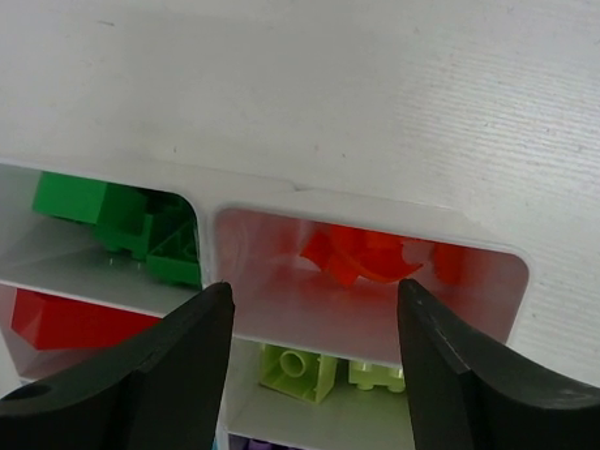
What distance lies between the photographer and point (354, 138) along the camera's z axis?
0.900 ft

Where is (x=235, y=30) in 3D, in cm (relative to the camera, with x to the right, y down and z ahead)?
(-3.5, -10.5, 28.1)

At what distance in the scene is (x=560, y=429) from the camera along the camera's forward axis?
43 millimetres

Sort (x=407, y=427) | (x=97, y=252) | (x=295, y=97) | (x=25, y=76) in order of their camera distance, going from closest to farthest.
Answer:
(x=407, y=427)
(x=97, y=252)
(x=295, y=97)
(x=25, y=76)

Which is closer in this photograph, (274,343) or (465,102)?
(274,343)

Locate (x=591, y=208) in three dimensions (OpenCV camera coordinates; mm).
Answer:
(149, -9, 253)

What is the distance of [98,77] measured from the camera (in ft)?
0.988

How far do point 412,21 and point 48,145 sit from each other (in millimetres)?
220

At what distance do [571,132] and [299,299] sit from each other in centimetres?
16.0

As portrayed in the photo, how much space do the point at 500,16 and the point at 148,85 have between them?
7.59 inches

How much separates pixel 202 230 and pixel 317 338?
5.7 centimetres

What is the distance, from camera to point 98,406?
68 mm

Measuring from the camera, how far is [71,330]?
20.5cm

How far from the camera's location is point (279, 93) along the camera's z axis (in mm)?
280

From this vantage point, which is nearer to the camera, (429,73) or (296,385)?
(296,385)

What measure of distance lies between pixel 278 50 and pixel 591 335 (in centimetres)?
22.4

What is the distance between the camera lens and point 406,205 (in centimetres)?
26.0

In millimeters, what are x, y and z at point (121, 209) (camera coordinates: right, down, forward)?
(-75, -7, 223)

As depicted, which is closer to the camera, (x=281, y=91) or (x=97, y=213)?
(x=97, y=213)

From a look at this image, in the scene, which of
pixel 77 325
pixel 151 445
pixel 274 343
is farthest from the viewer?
pixel 77 325

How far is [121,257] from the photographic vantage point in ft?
0.806

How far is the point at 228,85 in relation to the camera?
0.286 metres

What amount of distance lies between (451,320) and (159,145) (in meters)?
0.231
